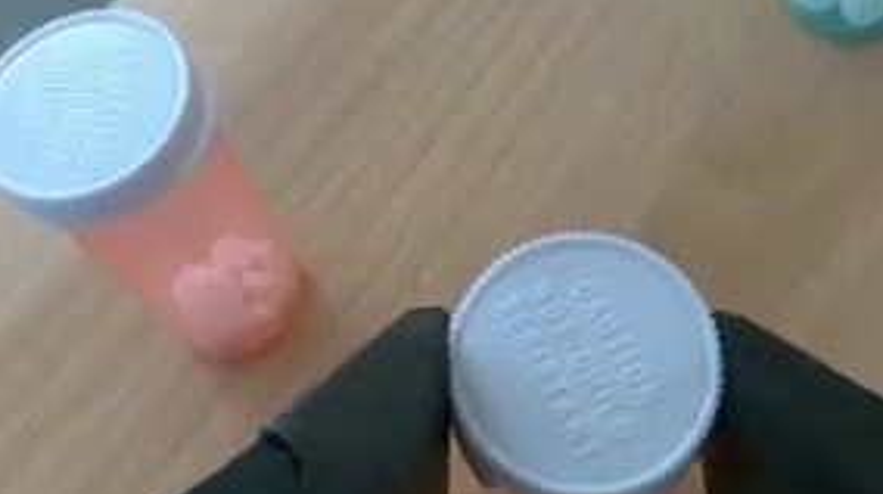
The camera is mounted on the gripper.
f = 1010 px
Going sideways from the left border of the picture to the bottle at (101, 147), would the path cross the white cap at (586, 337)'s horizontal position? no
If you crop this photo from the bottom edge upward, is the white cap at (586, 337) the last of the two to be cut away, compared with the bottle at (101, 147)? no
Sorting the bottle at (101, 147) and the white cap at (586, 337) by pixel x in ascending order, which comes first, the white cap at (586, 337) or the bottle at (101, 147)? the bottle
